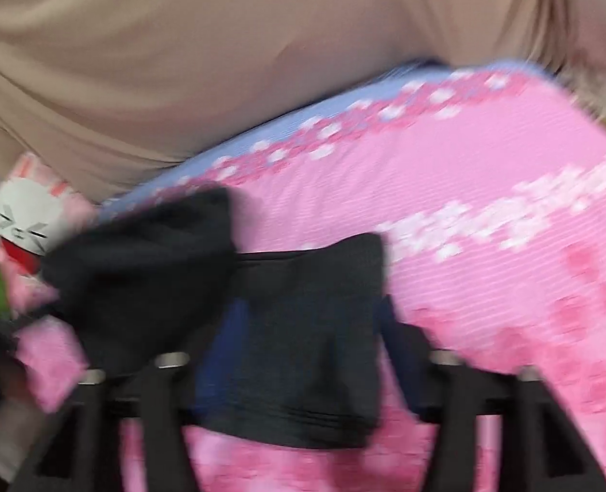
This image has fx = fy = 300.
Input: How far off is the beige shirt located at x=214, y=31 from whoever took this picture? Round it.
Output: 37 cm
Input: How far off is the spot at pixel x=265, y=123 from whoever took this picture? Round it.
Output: 57 cm
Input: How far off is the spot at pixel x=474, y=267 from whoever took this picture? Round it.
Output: 20 cm
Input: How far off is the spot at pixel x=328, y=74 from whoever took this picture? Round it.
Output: 47 cm
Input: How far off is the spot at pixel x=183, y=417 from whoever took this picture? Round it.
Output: 6 cm
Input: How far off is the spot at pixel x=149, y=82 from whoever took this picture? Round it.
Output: 43 cm
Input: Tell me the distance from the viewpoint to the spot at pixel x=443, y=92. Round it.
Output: 38 cm
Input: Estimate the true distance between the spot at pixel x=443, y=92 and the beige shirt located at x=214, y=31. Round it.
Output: 38 cm
